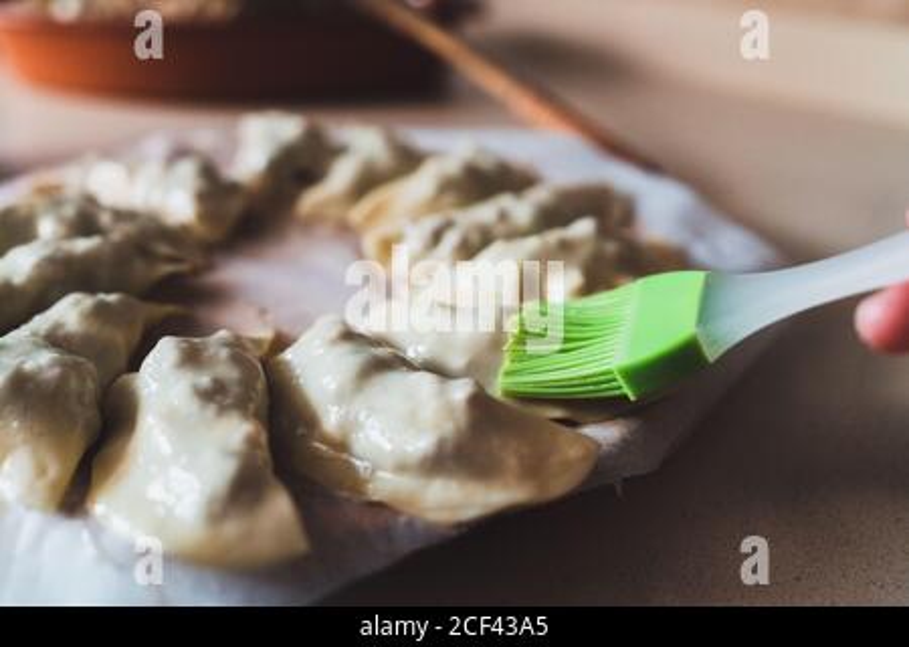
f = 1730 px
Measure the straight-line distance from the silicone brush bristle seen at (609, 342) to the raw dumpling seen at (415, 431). 2.7 inches
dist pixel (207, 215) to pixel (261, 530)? 9.5 inches
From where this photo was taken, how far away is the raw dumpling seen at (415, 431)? 19.2 inches
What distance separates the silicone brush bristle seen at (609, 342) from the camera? 20.4 inches
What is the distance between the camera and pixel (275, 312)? 24.3 inches
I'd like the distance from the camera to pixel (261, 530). 18.0 inches
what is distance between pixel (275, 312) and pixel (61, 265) 3.0 inches
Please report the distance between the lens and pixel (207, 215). 26.6 inches
